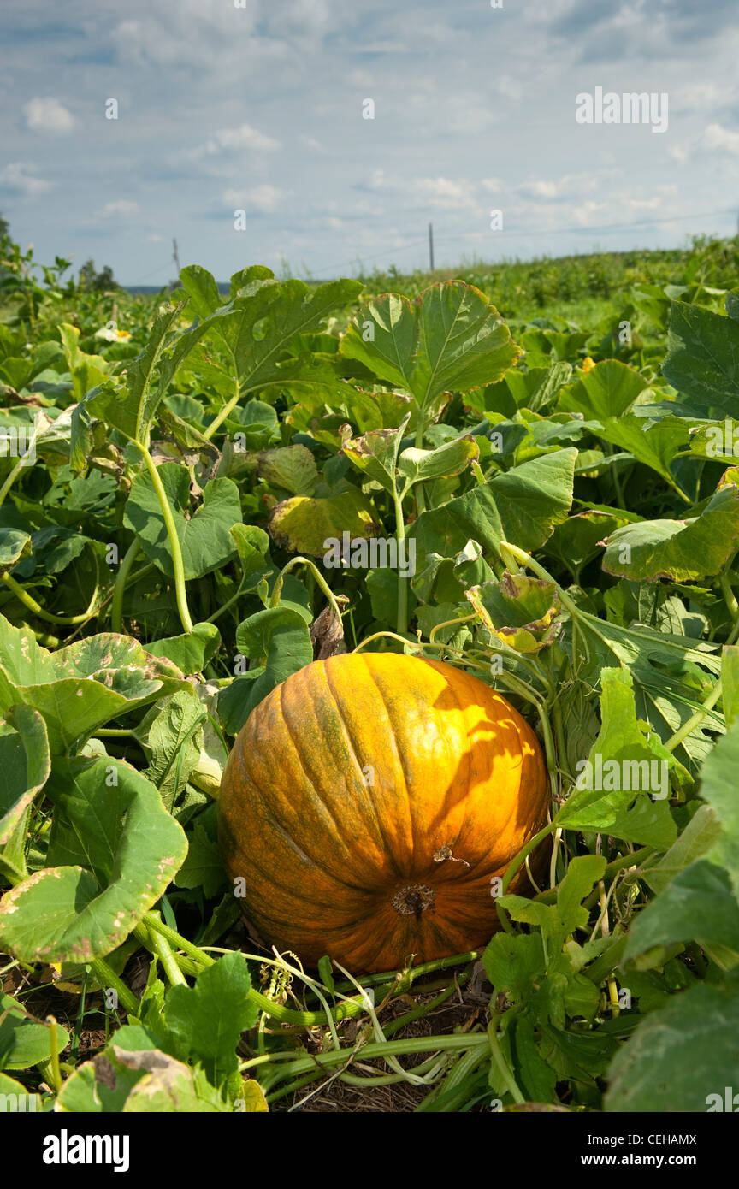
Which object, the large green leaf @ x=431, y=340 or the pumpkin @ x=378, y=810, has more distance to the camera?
the large green leaf
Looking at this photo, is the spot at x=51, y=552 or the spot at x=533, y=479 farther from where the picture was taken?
the spot at x=51, y=552
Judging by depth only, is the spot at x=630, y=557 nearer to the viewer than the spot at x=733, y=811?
no
